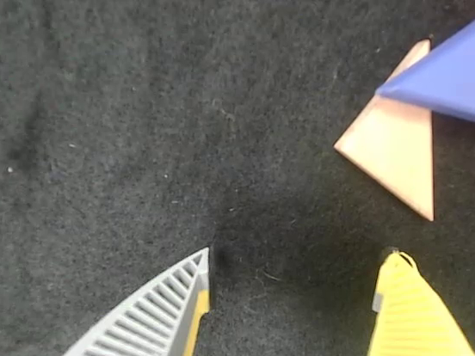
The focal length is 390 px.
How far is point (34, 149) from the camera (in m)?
0.120
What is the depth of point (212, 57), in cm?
11.1
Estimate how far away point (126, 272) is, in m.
0.132
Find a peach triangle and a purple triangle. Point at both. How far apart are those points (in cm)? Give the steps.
Peach triangle: at (398, 145), depth ~ 11.2 cm
Purple triangle: at (467, 73), depth ~ 10.0 cm
Difference across the image ~ 2.1 cm
Depth difference = 11.2 - 10.0 = 1.2 cm
Straight-line distance = sqrt(difference across the image**2 + depth difference**2) = sqrt(2.1**2 + 1.2**2) = 2.4 cm
